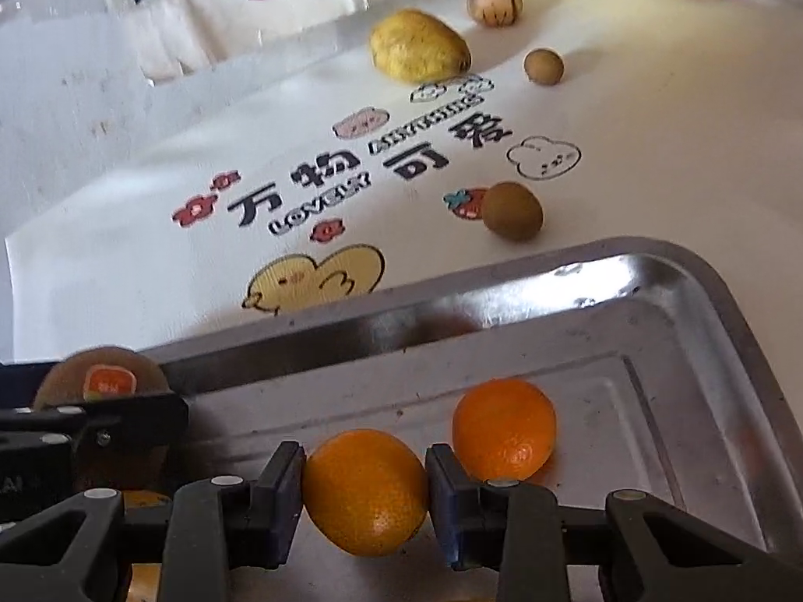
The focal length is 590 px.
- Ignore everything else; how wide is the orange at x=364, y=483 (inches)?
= 1.1
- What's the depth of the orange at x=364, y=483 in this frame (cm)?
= 12.5
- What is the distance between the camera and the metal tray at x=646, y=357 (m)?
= 0.195
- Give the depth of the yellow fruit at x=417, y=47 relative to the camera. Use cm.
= 36.4
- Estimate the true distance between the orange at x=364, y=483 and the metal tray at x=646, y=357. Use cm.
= 12.6
